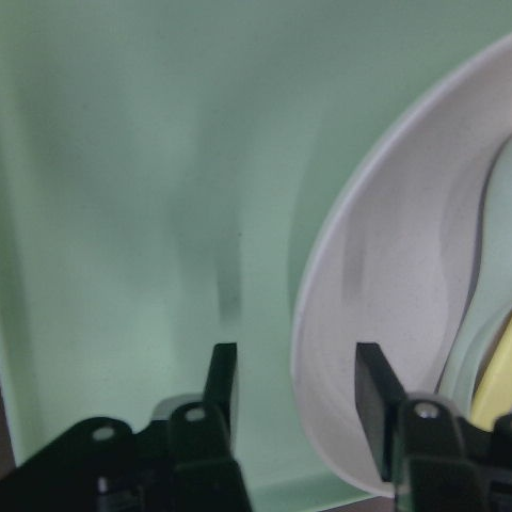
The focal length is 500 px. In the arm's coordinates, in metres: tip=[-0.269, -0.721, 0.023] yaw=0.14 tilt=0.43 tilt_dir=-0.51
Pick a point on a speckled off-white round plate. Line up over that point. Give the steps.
Speckled off-white round plate: at (389, 269)
Spot straight below the gripper: (281, 348)
Gap right in the picture ~ 0.043 m
Gap up in the picture ~ 0.020 m
Picture right, in the arm's axes = (cos(yaw), sin(yaw)) = (cos(0.14), sin(0.14)) = (0.990, 0.140)
Picture up, in the arm's axes = (-sin(yaw), cos(yaw)) = (-0.140, 0.990)
Move = gap right * picture right + gap up * picture up = 0.043 * (0.990, 0.140) + 0.020 * (-0.140, 0.990) = (0.040, 0.026) m
Target = tip + move = (-0.269, -0.721) + (0.040, 0.026) = (-0.229, -0.695) m
Distance to move = sqrt(0.040**2 + 0.026**2) = 0.048 m
Lined up before moving (within 0.02 m)? 0.048 >= 0.02, so no
